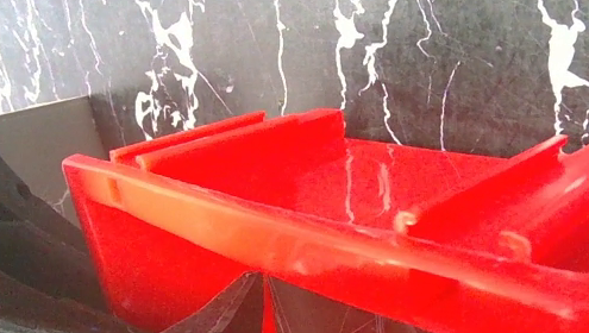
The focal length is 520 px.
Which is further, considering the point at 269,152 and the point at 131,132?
the point at 131,132

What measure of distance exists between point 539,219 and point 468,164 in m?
0.057

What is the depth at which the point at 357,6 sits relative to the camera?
0.518ft

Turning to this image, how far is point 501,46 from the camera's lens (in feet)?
0.428

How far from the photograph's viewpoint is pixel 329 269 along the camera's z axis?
0.078 metres

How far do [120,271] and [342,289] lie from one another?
3.21 inches

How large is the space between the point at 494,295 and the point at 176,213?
0.214ft

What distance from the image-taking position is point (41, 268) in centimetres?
15.1

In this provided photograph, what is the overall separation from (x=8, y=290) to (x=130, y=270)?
0.029 m

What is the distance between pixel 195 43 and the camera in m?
0.218

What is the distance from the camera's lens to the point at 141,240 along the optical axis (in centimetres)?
13.6

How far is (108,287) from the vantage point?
14.2 cm

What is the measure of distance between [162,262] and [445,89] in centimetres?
9.1

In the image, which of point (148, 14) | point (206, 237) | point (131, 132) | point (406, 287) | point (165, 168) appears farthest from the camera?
point (131, 132)

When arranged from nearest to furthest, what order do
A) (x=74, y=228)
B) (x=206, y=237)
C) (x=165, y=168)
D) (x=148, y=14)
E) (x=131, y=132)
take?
(x=206, y=237), (x=165, y=168), (x=74, y=228), (x=148, y=14), (x=131, y=132)

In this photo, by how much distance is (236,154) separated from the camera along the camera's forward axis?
13.4 cm

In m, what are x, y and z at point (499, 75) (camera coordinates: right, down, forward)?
(0.053, -0.023, 0.133)

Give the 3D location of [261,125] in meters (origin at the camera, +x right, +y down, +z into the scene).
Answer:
(-0.009, -0.011, 0.142)

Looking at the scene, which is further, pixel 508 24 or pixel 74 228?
pixel 74 228

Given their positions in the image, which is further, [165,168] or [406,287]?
[165,168]

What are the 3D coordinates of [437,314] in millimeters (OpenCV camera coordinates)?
(19, 20, 67)

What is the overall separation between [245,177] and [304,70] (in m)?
0.063

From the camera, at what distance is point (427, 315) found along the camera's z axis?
0.068 m
